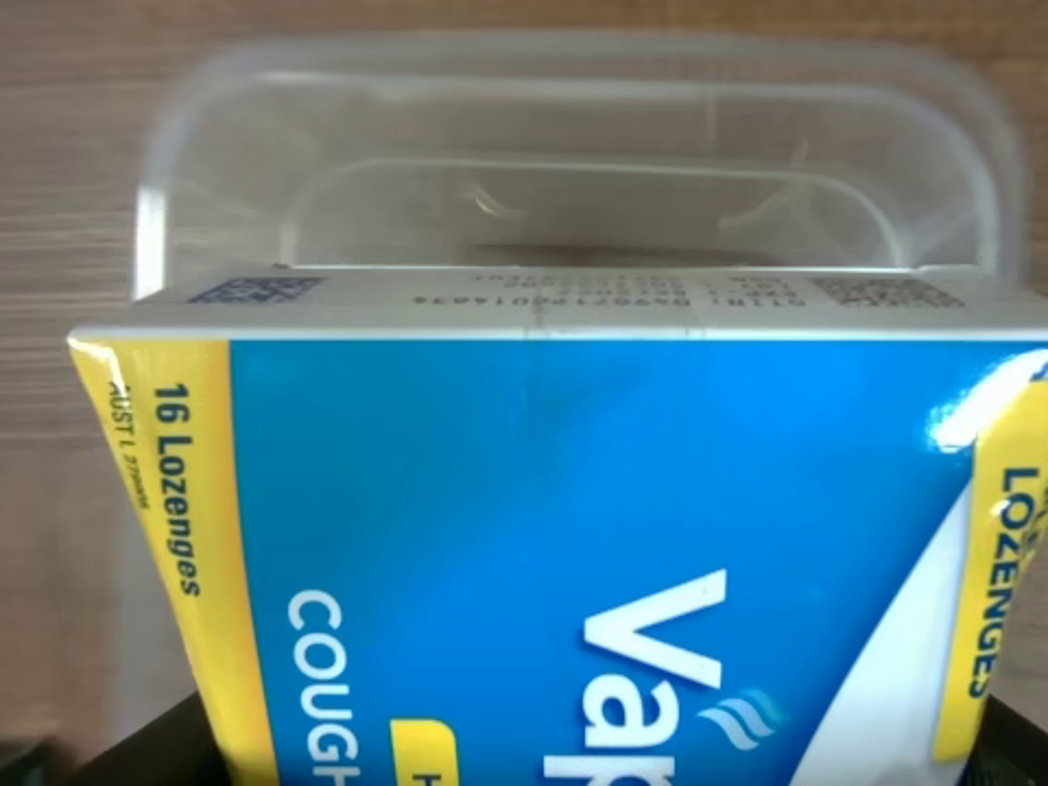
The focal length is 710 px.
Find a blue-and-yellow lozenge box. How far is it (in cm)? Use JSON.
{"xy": [599, 522], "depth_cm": 5.9}
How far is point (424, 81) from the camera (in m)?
0.213
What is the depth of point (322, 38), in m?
0.216
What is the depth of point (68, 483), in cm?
22.6
